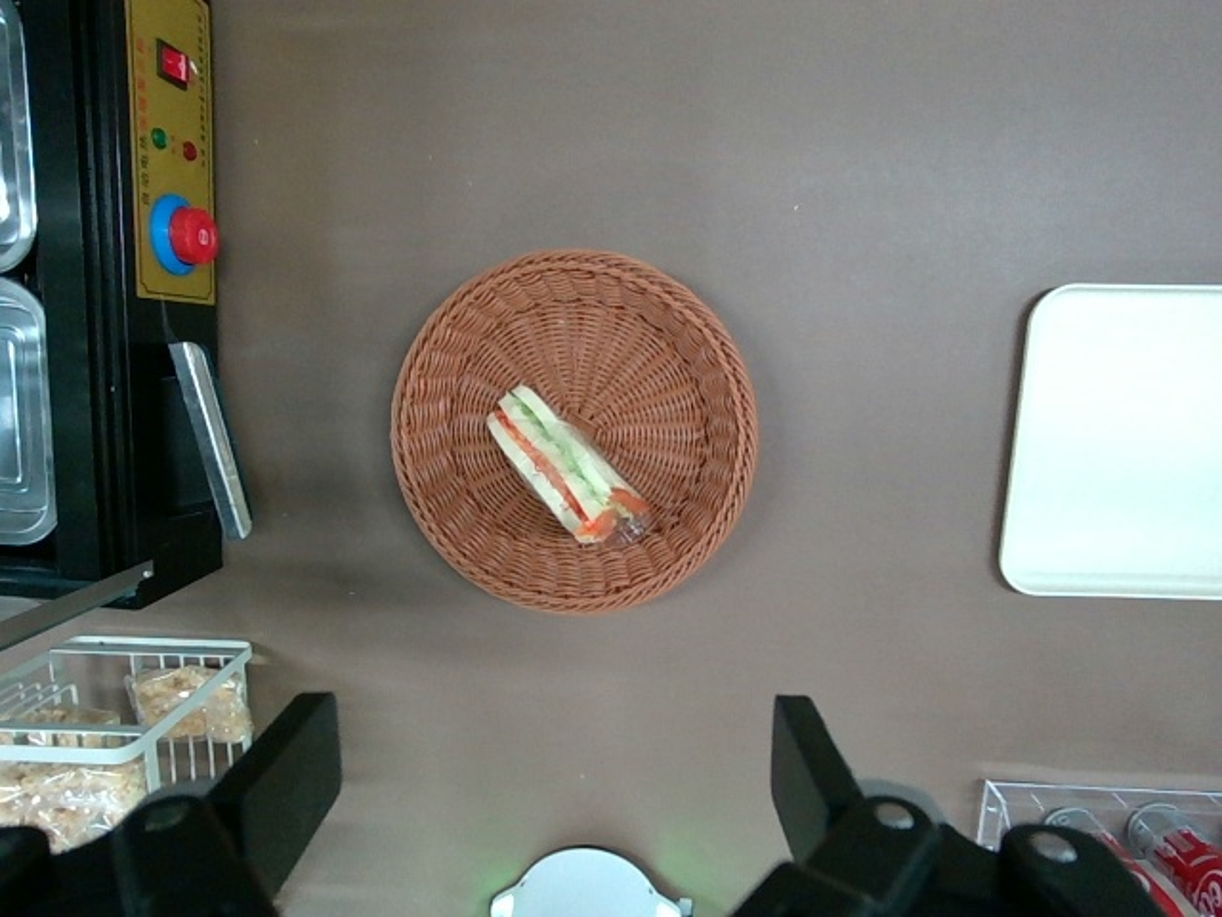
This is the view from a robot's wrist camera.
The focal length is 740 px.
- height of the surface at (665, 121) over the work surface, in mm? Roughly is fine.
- It's 0 millimetres up.
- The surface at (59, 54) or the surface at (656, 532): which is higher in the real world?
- The surface at (59, 54) is higher.
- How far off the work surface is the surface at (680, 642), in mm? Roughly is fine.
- Its height is 0 millimetres.
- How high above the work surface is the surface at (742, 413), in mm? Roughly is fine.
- It's 54 millimetres up.
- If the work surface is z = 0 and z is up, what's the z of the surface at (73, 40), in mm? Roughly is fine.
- It's 145 millimetres up.
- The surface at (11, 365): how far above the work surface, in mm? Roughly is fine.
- It's 120 millimetres up.
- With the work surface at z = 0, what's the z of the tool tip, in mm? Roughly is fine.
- The tips are 488 millimetres up.
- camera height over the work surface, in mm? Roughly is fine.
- The camera is at 637 millimetres.
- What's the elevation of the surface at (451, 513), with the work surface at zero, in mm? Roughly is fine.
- Its height is 33 millimetres.
